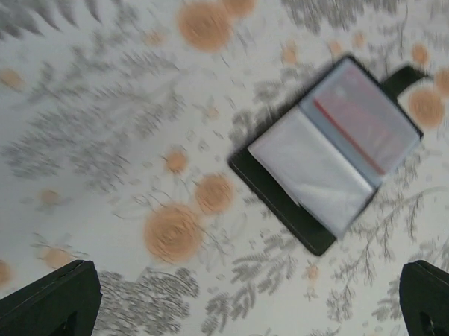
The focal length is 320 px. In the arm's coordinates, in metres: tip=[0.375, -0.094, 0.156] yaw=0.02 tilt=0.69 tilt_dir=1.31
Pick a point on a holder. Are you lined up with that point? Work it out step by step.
Holder: at (277, 200)
Spot straight below the gripper: (206, 252)
Error right in the image ≈ 0.054 m
Error up in the image ≈ 0.039 m
Image right, in the arm's axes = (cos(yaw), sin(yaw)) = (cos(0.02), sin(0.02)) = (1.000, 0.020)
Image up, in the arm's axes = (-sin(yaw), cos(yaw)) = (-0.020, 1.000)
Move = error right × image right + error up × image up = 0.054 × (1.000, 0.020) + 0.039 × (-0.020, 1.000) = (0.053, 0.040) m
Goal = tip + move = (0.375, -0.094) + (0.053, 0.040) = (0.428, -0.054) m
Length of the move = √(0.053² + 0.040²) = 0.066 m
Lined up (within 0.02 m)? 0.066 ≥ 0.02, so no
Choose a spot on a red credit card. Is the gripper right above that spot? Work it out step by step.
Red credit card: at (363, 122)
Spot straight below the gripper: (206, 252)
Error right in the image ≈ 0.128 m
Error up in the image ≈ 0.104 m
Image right, in the arm's axes = (cos(yaw), sin(yaw)) = (cos(0.02), sin(0.02)) = (1.000, 0.020)
Image up, in the arm's axes = (-sin(yaw), cos(yaw)) = (-0.020, 1.000)
Move = error right × image right + error up × image up = 0.128 × (1.000, 0.020) + 0.104 × (-0.020, 1.000) = (0.126, 0.107) m
Goal = tip + move = (0.375, -0.094) + (0.126, 0.107) = (0.501, 0.013) m
Length of the move = √(0.126² + 0.107²) = 0.165 m
Lined up (within 0.02 m)? 0.165 ≥ 0.02, so no
